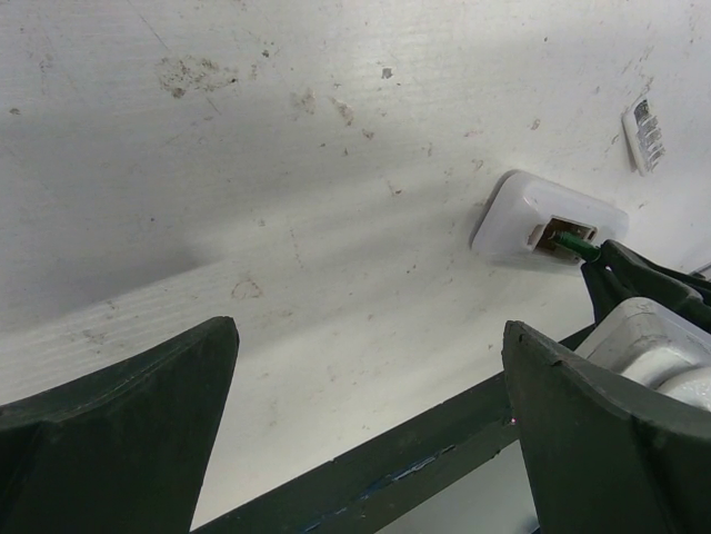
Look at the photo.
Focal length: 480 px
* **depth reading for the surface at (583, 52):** 218 millimetres
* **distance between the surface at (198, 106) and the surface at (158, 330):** 82 millimetres
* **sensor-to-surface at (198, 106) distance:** 144 millimetres
